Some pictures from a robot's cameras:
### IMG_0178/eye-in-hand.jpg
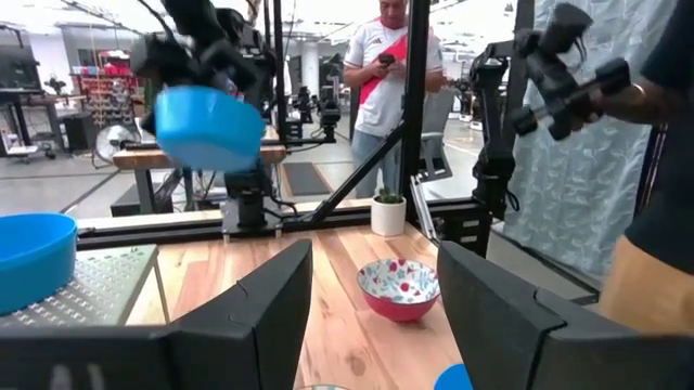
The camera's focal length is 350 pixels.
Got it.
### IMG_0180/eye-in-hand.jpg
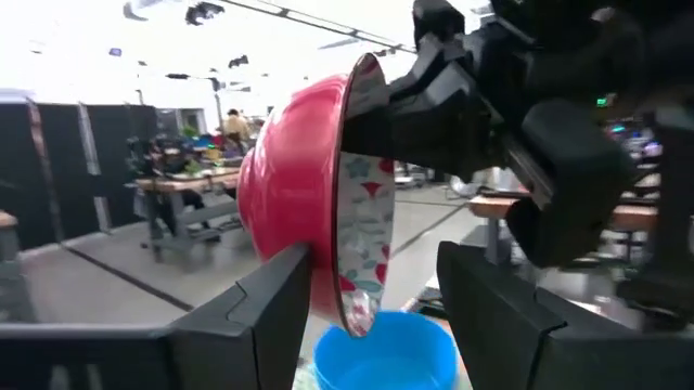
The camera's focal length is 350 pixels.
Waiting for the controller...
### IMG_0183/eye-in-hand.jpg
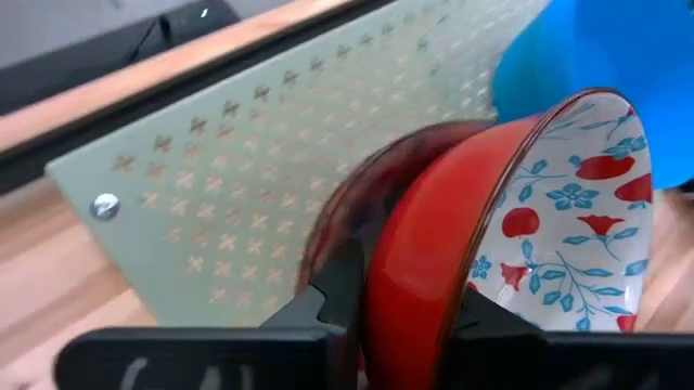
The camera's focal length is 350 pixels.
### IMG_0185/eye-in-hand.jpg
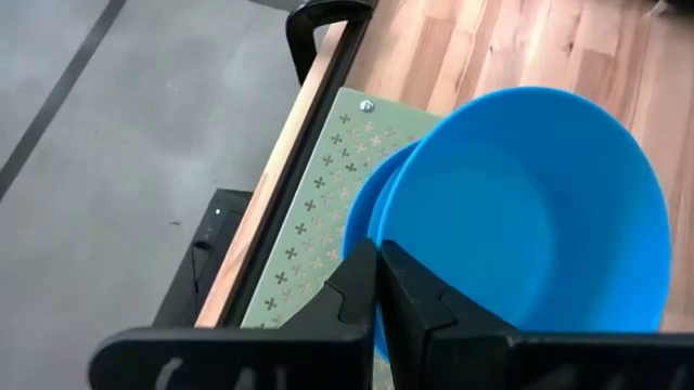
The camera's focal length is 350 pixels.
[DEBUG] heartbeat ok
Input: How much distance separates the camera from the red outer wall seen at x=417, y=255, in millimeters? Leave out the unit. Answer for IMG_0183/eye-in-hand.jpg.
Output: 71
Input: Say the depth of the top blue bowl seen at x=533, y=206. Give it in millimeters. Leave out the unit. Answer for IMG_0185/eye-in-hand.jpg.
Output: 153
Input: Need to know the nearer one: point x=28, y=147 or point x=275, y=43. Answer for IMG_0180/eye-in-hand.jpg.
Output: point x=28, y=147
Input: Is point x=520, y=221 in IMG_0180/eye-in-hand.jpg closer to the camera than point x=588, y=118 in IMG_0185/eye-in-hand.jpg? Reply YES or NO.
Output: NO
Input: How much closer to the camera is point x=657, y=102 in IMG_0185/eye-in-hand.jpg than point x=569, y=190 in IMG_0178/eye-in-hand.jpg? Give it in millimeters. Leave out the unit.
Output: 1824
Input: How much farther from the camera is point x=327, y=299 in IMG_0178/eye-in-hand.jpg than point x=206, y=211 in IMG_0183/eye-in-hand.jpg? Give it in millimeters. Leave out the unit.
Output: 399
